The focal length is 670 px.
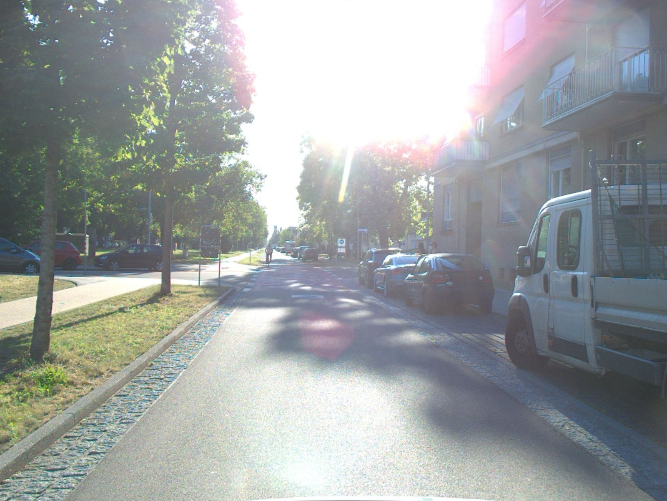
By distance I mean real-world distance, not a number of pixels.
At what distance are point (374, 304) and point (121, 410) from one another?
1265 centimetres

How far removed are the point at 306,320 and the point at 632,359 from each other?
8.41 metres

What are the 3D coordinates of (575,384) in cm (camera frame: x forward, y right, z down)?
(791, 285, 151)

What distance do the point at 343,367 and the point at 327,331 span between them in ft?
11.2

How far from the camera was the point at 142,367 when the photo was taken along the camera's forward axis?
27.2ft

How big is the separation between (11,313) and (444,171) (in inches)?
767

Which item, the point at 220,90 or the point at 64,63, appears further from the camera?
the point at 220,90

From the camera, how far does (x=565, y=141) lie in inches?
772

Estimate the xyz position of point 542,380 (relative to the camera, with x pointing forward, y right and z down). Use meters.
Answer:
(8.08, 2.52, 1.50)

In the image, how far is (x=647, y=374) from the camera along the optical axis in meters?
5.78

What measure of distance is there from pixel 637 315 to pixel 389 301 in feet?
46.7

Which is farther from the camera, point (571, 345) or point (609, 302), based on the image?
point (571, 345)

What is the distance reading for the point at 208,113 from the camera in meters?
17.3

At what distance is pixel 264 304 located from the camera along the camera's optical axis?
17.8 m

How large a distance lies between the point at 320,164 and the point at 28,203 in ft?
77.4

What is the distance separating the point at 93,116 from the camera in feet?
22.4

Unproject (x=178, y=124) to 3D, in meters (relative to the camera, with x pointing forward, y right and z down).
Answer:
(17.42, -4.00, -3.10)

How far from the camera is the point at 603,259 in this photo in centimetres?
679

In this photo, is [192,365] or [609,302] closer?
[609,302]

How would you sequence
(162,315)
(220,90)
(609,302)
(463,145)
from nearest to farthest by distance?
1. (609,302)
2. (162,315)
3. (220,90)
4. (463,145)

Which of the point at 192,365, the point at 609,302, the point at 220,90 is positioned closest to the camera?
the point at 609,302

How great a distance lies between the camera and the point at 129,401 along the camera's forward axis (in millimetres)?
6774

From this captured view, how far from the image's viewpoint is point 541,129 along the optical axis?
21.8 metres
